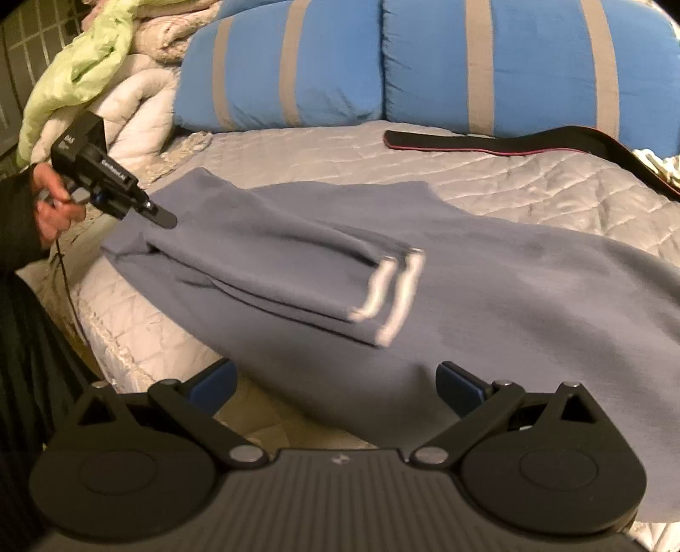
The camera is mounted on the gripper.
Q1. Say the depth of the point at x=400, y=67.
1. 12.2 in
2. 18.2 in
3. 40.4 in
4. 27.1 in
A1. 2

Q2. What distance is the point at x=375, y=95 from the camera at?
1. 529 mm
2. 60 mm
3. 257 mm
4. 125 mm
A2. 1

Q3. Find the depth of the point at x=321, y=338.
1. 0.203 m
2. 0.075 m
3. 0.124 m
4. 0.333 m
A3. 1

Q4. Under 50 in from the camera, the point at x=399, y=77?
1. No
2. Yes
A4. 2

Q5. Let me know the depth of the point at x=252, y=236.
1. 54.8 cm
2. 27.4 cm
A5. 2

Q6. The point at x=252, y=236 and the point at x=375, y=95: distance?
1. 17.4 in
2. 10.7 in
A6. 1

